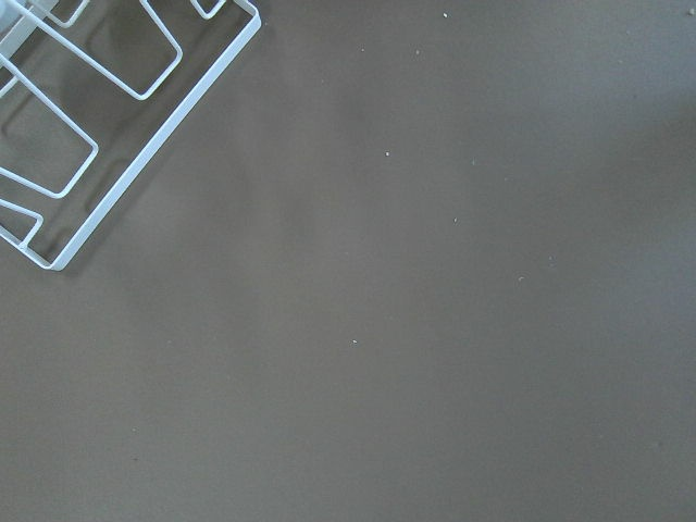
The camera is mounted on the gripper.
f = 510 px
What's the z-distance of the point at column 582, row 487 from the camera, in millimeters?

335

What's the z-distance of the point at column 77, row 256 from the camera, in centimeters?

34.4

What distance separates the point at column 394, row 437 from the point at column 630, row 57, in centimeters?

31.6

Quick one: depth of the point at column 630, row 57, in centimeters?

36.1

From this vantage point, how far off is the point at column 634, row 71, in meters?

0.360

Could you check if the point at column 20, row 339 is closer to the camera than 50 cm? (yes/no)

Yes.

